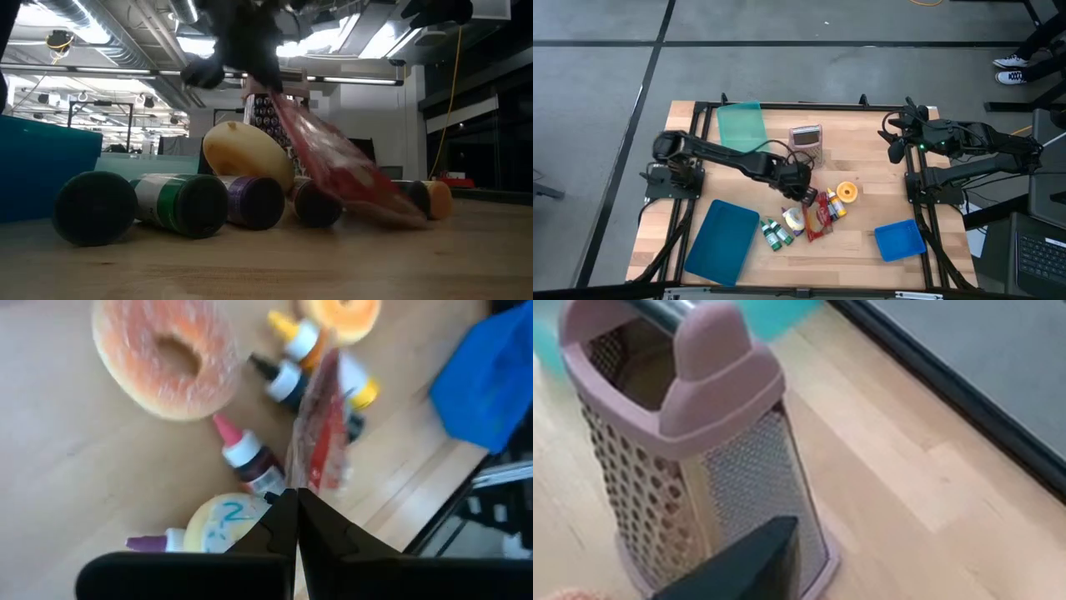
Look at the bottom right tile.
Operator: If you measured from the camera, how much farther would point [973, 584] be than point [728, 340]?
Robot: 16.1 cm behind.
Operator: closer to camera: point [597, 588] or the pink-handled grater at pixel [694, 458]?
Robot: The nearer one is the pink-handled grater at pixel [694, 458].
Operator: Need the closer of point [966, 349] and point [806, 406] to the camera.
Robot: Point [806, 406] is closest.
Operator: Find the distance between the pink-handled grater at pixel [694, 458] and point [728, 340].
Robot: About 6.2 cm, straight-line.
